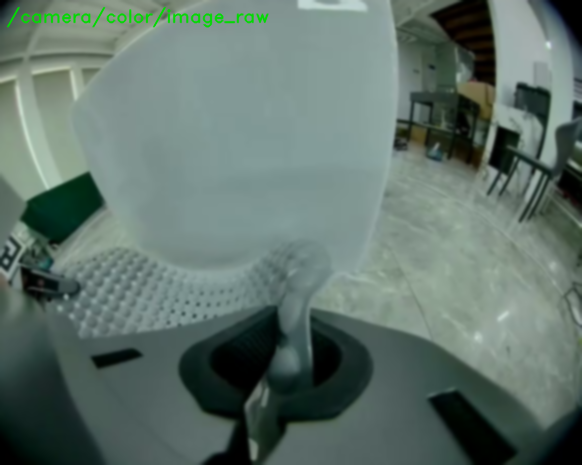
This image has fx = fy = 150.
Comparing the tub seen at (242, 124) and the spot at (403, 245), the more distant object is the spot at (403, 245).
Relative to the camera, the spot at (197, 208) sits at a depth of 26.8 centimetres.
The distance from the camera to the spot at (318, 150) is 20.2 centimetres.
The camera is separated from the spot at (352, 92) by 14.8 centimetres.
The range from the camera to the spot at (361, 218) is 28.2 centimetres.
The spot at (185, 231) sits 31.0 centimetres from the camera.
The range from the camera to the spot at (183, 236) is 31.8 centimetres.
